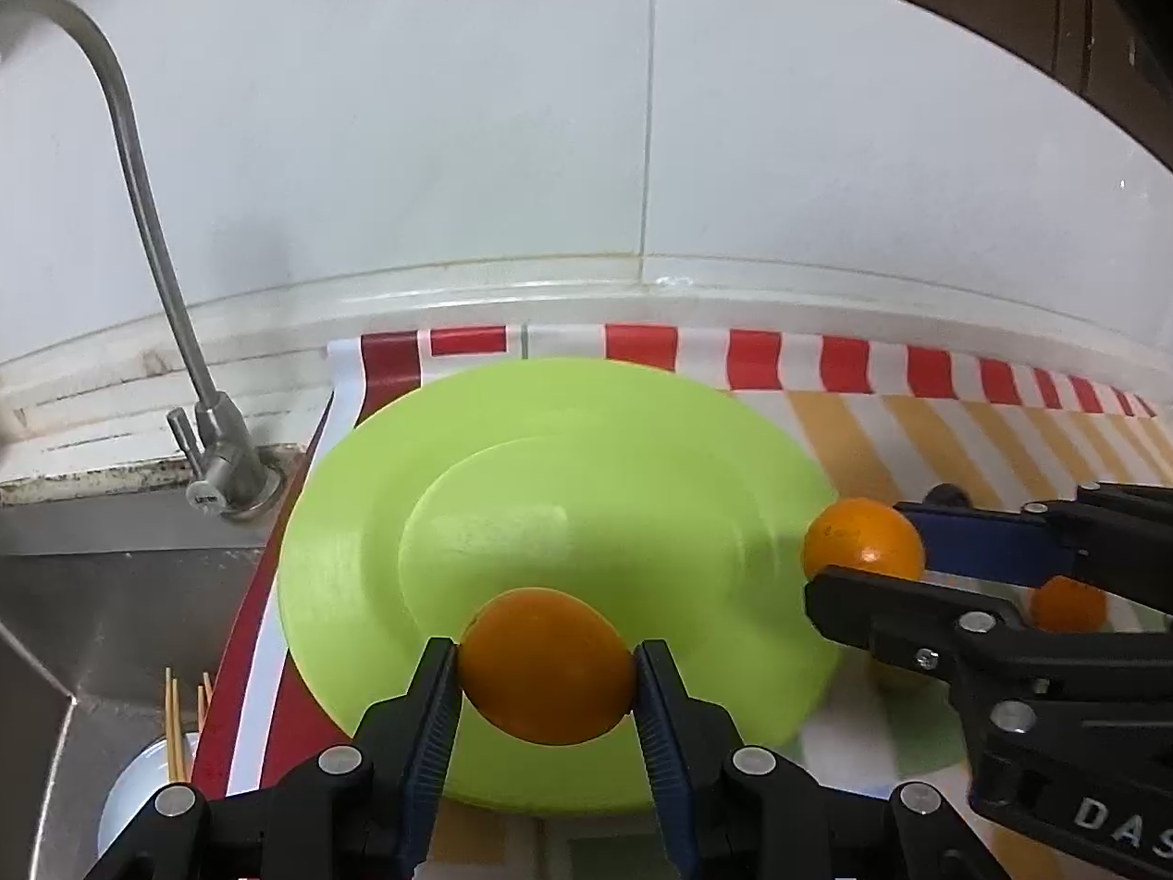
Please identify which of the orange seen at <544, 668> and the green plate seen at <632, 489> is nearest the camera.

The orange, it seems.

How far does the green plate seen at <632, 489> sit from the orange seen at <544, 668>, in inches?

Straight line: 5.8 inches.

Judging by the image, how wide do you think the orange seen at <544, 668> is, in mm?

Probably around 36 millimeters.

